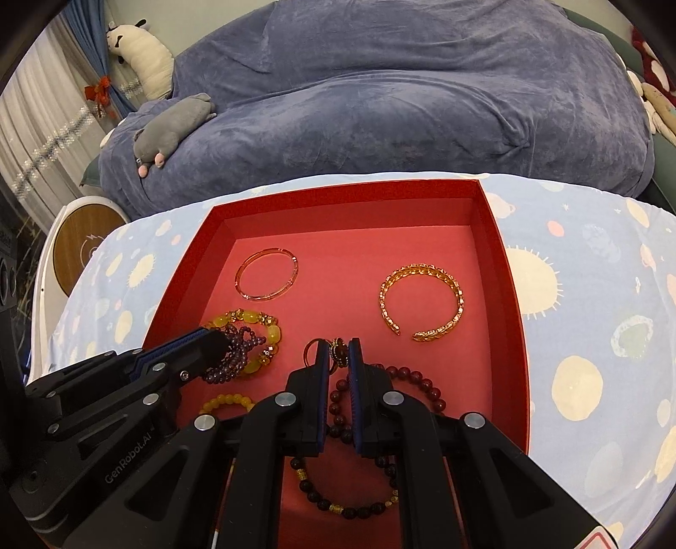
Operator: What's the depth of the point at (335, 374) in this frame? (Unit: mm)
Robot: It's 162 millimeters away.
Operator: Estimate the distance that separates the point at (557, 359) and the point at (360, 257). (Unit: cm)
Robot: approx 17.0 centimeters
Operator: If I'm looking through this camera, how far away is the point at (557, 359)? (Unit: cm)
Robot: The depth is 12.5 centimeters.
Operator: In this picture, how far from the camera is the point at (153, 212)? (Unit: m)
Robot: Its depth is about 0.877 meters.
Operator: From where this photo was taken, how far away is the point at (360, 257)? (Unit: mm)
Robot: Its depth is about 211 millimeters.
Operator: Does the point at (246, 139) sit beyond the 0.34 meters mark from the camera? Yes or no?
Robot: yes
